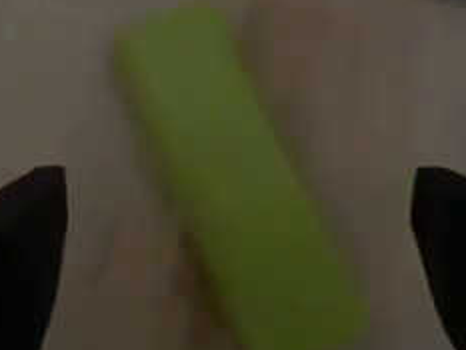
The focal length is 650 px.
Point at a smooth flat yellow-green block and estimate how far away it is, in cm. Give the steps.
Position in the image: (241, 185)
Opposite edges: (178, 214), (290, 161)
Size in the image = √((290 - 178)² + (214 - 161)²) = 124 px
Actual size ≈ 2.6 cm
Distance = focal length × actual size / size in the image = 650 × 2.6 / 124 = 13.6 cm
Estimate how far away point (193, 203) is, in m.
0.132
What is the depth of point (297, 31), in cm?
15.4
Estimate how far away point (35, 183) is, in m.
0.098
